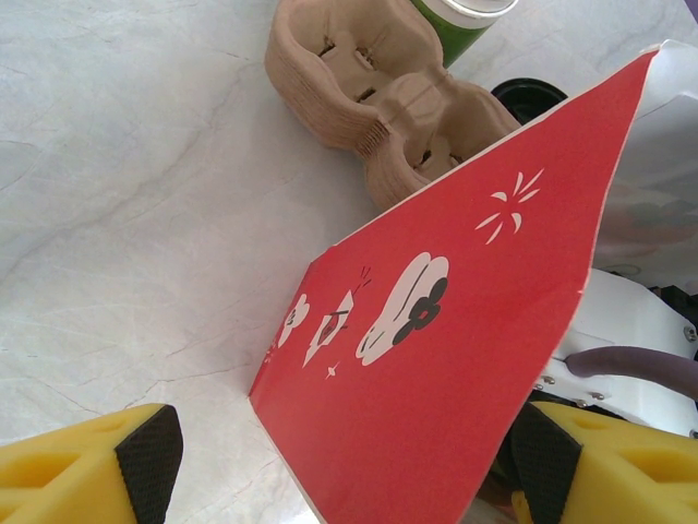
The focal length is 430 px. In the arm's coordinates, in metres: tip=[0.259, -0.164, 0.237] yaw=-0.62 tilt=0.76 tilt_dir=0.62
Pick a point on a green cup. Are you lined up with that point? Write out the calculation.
Green cup: pixel (459, 21)
Where the gripper would land if lowered vertically: (251, 393)
Offset right in the picture ≈ 0.121 m
Offset up in the picture ≈ 0.246 m
Picture right, in the arm's axes = (cos(yaw), sin(yaw)) = (cos(-0.62), sin(-0.62)) = (0.814, -0.581)
Picture up, in the arm's axes = (-sin(yaw), cos(yaw)) = (0.581, 0.814)
Move = offset right * picture right + offset up * picture up = 0.121 * (0.814, -0.581) + 0.246 * (0.581, 0.814) = (0.241, 0.130) m
Target = tip + move = (0.259, -0.164) + (0.241, 0.130) = (0.500, -0.034) m
Length of the move = sqrt(0.241^2 + 0.130^2) = 0.274 m
Lined up (within 0.02 m)? 0.274 >= 0.02, so no
